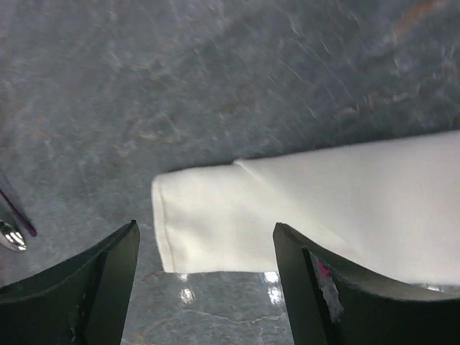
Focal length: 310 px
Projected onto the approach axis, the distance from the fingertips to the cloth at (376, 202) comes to 3 cm.
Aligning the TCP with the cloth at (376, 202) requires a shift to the right.
